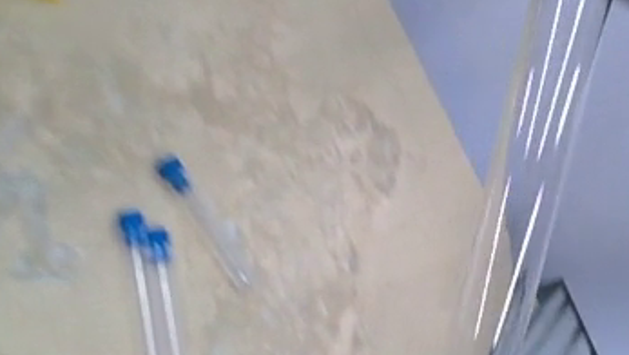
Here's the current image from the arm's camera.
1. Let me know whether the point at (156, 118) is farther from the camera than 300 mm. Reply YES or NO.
YES
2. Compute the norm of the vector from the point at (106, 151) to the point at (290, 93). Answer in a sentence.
The distance from the point at (106, 151) to the point at (290, 93) is 144 mm.
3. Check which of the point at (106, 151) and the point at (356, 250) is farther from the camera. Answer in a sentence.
Comparing the point at (106, 151) with the point at (356, 250), the object at greater depth is the point at (356, 250).
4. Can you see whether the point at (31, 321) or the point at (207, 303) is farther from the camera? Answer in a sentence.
Of the pair the point at (31, 321) and the point at (207, 303), the one farther out is the point at (207, 303).
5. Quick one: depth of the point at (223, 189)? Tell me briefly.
The point at (223, 189) is at a depth of 467 mm.
